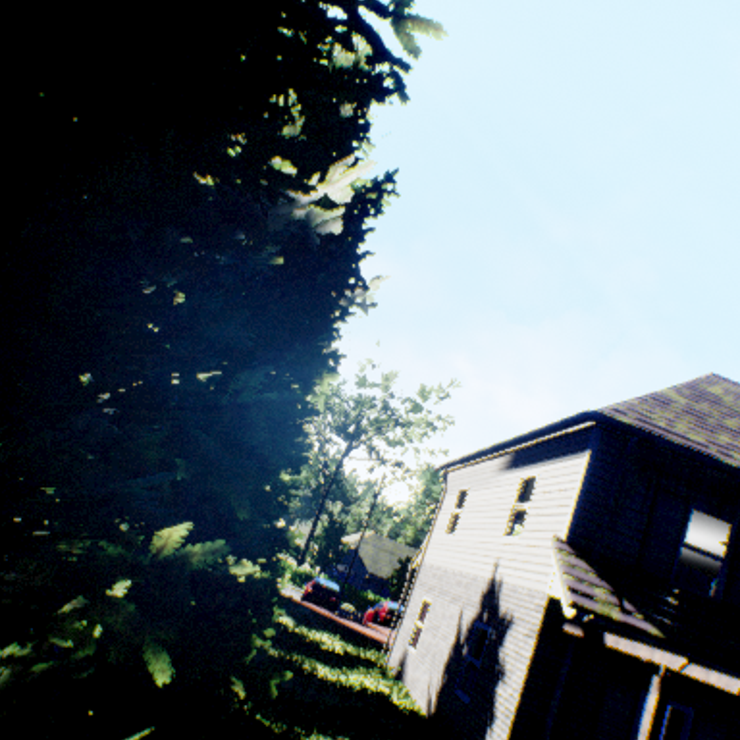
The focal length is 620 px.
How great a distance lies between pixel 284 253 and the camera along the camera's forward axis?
656 cm

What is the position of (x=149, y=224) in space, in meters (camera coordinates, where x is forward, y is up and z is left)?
(1.54, 0.36, 0.55)

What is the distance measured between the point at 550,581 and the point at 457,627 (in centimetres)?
445

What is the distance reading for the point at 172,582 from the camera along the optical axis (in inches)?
84.9

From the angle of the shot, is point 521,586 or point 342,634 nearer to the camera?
point 521,586

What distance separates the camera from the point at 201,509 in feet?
20.2

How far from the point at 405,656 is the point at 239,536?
13.6 meters

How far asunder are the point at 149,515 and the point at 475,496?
55.5ft

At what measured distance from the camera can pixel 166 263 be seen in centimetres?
181

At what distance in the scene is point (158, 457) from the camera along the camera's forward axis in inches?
79.5

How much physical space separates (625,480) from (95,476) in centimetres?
1195

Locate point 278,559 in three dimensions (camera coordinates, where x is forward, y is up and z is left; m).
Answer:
(17.42, -5.52, 2.69)

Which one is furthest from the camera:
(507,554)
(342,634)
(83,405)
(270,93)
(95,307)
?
(342,634)

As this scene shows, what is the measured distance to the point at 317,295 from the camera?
22.8ft

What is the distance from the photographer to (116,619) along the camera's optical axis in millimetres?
2020

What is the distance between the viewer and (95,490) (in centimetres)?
134

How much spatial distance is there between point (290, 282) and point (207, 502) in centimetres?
259

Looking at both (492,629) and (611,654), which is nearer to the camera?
(611,654)

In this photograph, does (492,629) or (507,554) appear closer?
(492,629)

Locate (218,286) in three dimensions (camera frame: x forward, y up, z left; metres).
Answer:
(7.09, 0.95, 1.76)

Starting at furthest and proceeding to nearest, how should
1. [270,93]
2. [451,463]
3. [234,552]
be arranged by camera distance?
1. [451,463]
2. [234,552]
3. [270,93]

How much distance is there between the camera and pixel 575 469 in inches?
474

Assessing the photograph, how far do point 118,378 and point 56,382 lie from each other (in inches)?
26.6
